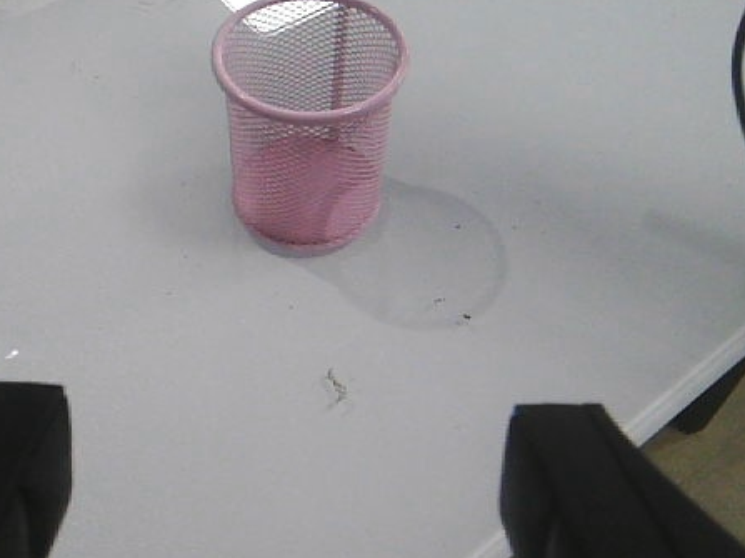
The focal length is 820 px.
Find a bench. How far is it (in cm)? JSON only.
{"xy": [17, 267], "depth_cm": 41.6}
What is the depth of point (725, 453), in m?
1.181
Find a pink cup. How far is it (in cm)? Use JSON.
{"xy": [310, 124], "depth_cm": 34.2}
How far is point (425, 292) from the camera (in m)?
0.409
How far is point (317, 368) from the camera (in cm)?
38.2
